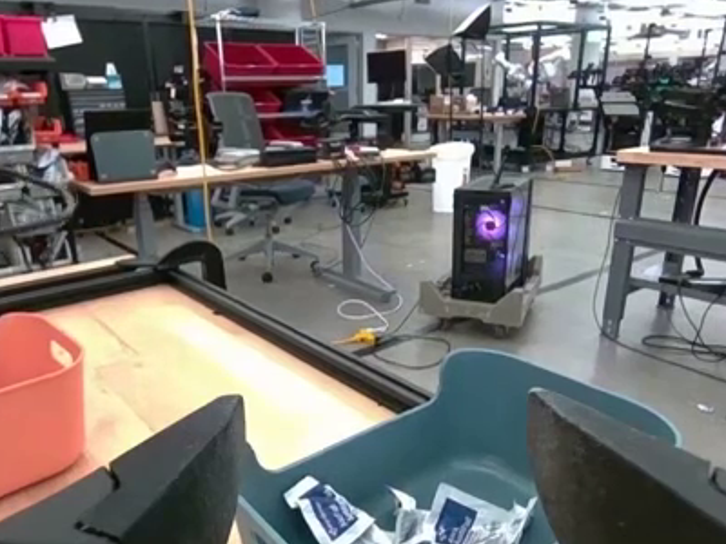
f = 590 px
**Question:** Break down the path from the hand to the teal plastic tray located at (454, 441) into its three gripper-frame parts. Give it in metres.
**Answer:** I'd say 0.075 m to the right, 0.157 m down and 0.236 m forward.

